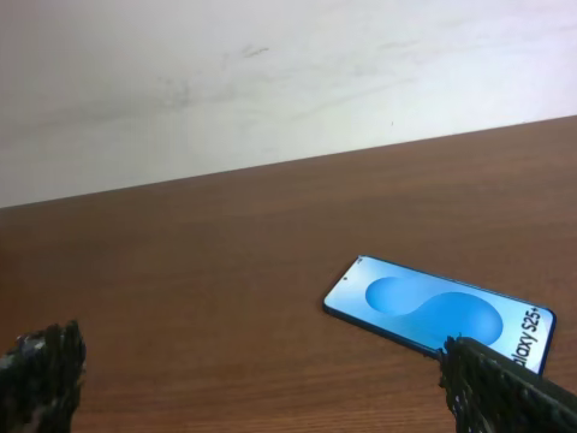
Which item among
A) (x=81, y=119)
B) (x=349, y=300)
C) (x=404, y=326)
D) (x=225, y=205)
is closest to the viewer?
(x=404, y=326)

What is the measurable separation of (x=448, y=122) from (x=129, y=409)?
559mm

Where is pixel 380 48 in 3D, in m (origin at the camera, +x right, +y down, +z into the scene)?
(0.126, -0.232, 0.544)

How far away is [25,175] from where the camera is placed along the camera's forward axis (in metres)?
0.637

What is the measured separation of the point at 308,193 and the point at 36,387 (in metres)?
0.462

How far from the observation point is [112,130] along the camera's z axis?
0.599m

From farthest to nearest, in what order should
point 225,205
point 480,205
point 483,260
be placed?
point 225,205 > point 480,205 > point 483,260

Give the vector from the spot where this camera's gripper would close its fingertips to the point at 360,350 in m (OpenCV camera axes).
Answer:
(0.059, 0.068, 0.203)

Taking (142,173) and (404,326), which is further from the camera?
(142,173)

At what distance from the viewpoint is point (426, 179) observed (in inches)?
20.03

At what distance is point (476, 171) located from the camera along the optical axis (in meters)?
0.505

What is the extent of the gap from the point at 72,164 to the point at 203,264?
1.179 ft

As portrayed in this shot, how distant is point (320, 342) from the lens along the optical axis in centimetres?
31.1

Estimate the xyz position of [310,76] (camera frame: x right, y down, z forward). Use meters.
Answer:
(0.031, -0.201, 0.562)

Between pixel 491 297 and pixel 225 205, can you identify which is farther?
pixel 225 205

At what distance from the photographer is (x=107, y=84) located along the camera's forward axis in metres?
0.563

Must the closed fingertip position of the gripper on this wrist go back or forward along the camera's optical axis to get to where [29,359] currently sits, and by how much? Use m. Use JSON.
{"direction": "back", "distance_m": 0.017}

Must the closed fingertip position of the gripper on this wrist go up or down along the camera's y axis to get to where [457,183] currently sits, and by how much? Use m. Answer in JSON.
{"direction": "up", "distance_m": 0.074}

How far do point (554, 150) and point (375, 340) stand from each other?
0.393 meters

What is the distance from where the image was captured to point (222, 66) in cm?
55.3

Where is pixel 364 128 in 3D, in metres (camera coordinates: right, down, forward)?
(0.116, -0.135, 0.603)

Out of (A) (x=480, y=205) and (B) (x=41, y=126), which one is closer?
(A) (x=480, y=205)

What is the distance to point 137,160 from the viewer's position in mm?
626

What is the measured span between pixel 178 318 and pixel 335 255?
0.166m

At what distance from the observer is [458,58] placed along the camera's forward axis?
1.808 ft

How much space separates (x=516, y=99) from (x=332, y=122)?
0.880ft

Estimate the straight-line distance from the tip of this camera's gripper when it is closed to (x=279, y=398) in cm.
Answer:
20.1
